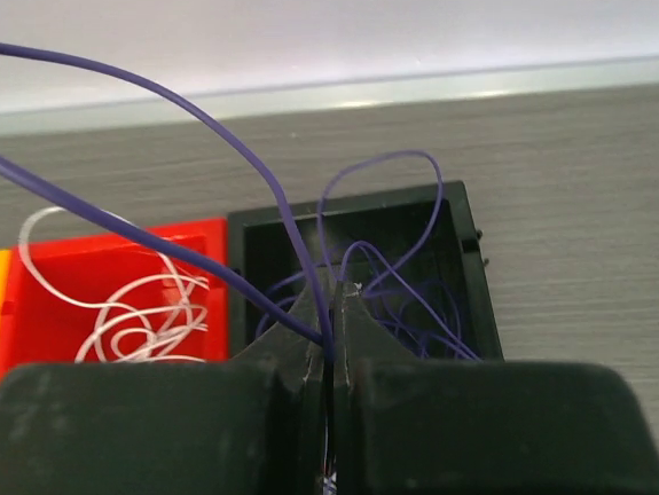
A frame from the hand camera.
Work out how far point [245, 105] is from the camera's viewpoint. 0.359 meters.
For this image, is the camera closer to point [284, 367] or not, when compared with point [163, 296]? Yes.
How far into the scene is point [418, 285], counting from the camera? 0.254 meters.
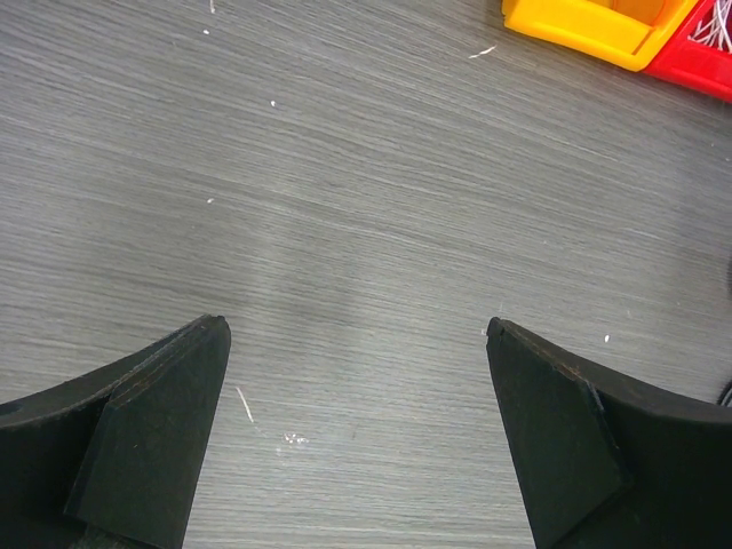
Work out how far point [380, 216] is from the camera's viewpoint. 0.299 meters.
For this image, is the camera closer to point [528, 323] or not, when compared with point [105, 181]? No.
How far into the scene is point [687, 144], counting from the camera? 0.382 meters.
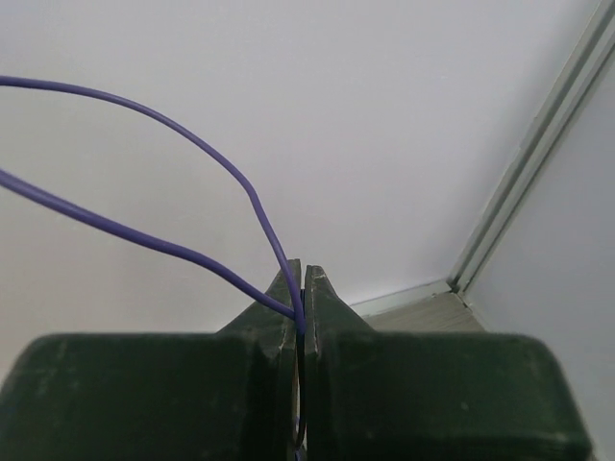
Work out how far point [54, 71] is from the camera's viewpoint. 0.234 meters.
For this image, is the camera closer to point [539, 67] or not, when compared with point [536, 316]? Yes.
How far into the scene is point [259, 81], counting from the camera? 0.289 meters.
